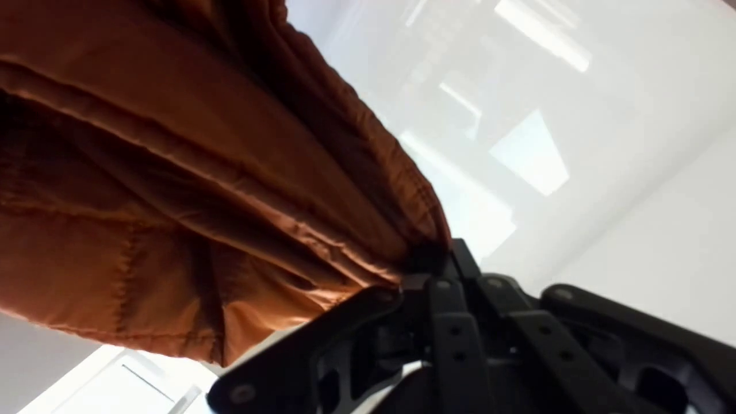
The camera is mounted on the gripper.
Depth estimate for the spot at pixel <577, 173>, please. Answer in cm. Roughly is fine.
It's roughly 93 cm from the lens.
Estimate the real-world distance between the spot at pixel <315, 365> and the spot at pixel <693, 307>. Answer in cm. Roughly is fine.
roughly 119 cm
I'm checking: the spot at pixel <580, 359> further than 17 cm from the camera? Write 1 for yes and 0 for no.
0
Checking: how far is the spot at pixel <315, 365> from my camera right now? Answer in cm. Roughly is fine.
It's 9 cm away.
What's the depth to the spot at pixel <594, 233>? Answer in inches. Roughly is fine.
Estimated at 39 in.
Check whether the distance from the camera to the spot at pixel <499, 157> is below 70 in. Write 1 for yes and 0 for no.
1
